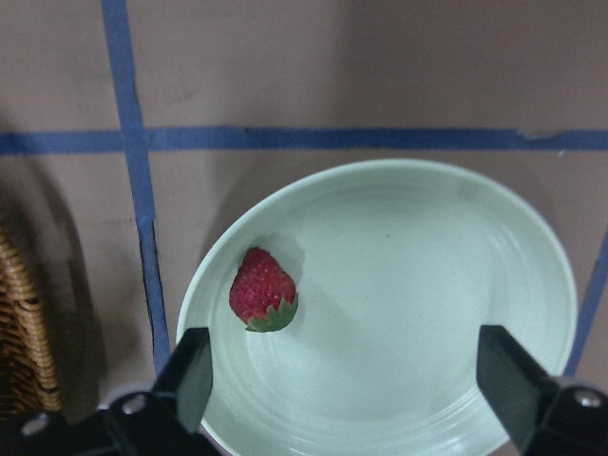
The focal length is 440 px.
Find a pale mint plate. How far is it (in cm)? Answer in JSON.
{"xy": [406, 254], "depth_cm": 21.9}
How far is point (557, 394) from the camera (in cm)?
10.4
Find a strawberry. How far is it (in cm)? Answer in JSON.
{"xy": [262, 299], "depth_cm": 19.6}
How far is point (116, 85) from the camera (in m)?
0.19
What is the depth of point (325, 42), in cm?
18.2
